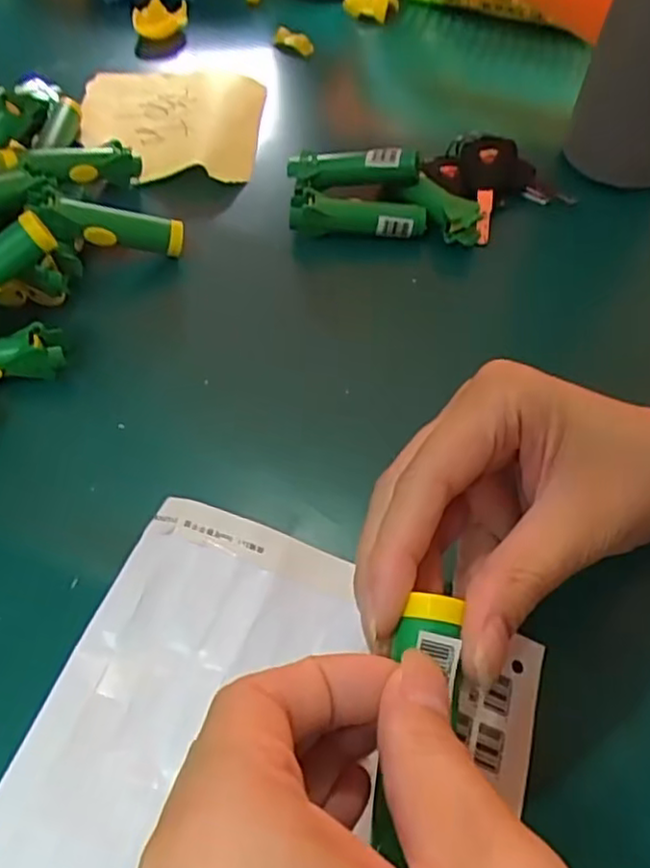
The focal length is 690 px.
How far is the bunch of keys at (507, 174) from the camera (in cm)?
43.0
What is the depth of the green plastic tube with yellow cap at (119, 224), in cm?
37.3
